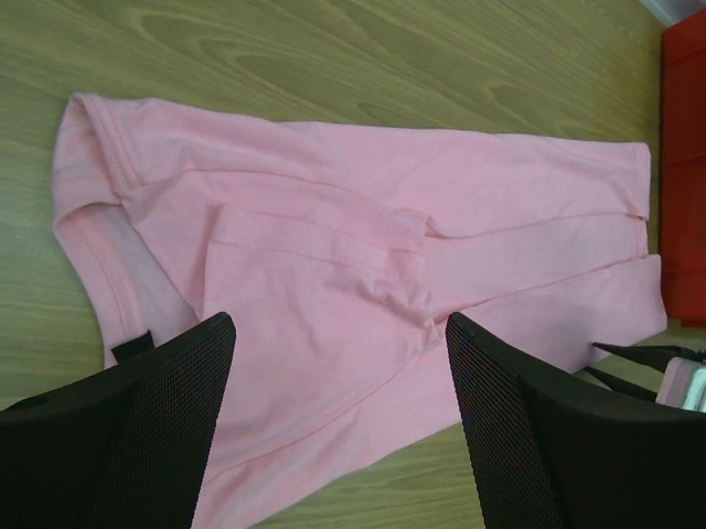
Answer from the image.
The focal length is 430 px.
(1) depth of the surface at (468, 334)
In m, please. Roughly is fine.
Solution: 0.12 meters
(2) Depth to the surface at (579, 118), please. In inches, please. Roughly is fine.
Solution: 19 inches
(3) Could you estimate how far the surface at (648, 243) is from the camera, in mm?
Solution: 552 millimeters
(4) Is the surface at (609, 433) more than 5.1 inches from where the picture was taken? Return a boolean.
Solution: false
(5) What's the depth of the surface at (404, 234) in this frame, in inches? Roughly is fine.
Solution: 13 inches
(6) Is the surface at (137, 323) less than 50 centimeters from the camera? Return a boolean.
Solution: true
